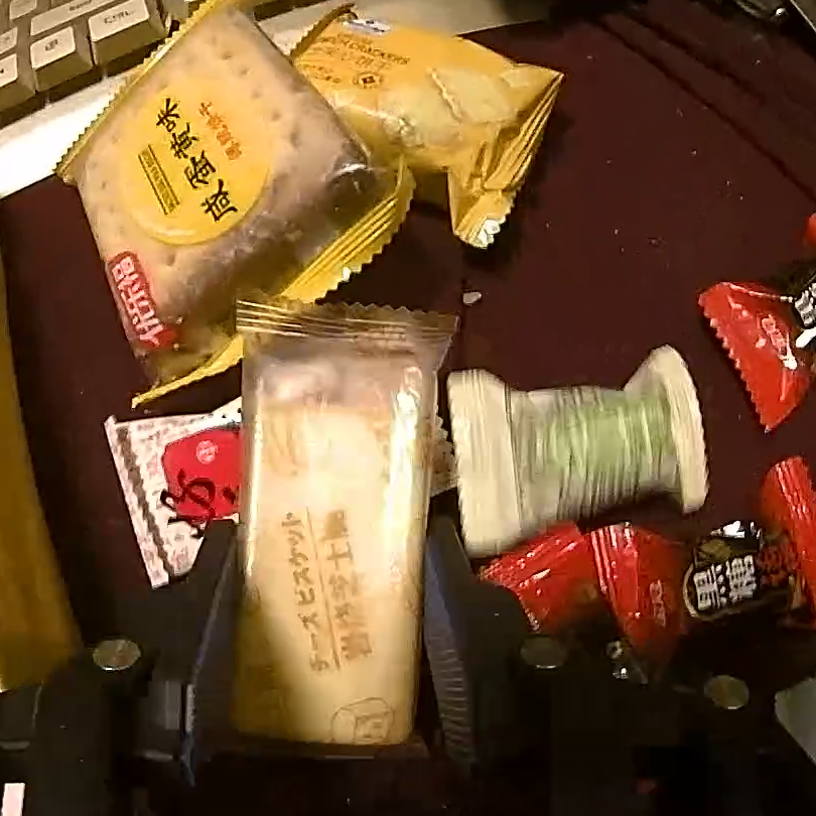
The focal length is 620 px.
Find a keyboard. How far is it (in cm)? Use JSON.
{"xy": [36, 7], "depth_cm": 18.7}
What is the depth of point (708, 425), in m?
0.13
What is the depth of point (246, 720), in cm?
10.1
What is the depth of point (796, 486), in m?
0.10
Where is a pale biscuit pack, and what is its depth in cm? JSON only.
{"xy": [333, 521], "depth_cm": 10.9}
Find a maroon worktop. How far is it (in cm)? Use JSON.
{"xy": [641, 198], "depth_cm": 15.3}
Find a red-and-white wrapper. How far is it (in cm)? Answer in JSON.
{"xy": [172, 491], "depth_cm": 12.8}
